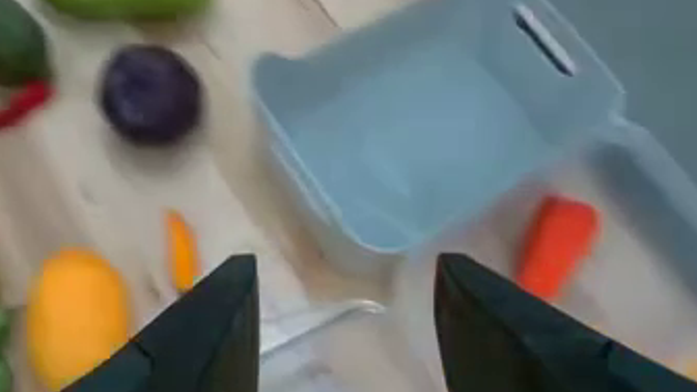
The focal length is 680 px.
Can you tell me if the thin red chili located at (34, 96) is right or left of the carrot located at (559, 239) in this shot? Left.
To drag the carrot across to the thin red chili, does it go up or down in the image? Up.
